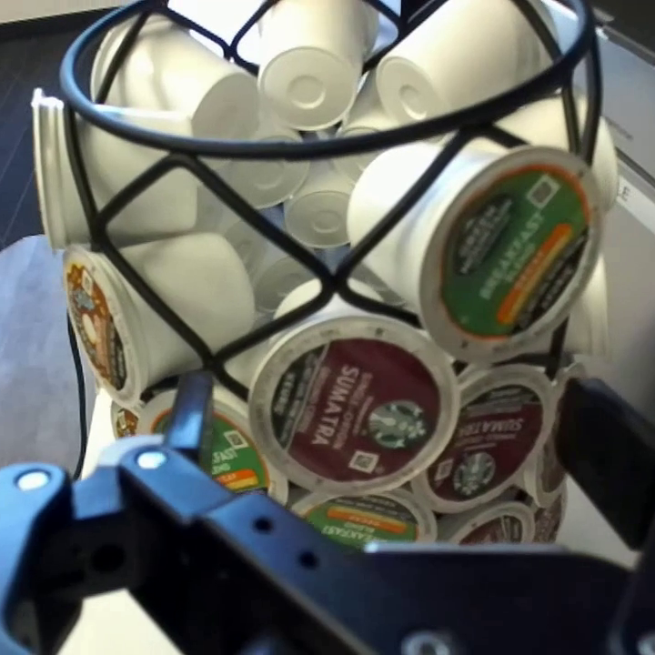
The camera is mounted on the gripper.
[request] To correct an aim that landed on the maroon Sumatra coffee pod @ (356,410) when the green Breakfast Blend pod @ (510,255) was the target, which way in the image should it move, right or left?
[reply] Right.
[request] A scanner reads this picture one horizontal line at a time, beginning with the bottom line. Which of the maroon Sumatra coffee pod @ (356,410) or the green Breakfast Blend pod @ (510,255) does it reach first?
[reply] The maroon Sumatra coffee pod.
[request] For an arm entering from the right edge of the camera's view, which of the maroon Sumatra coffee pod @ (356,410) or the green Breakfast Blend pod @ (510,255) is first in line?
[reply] The green Breakfast Blend pod.
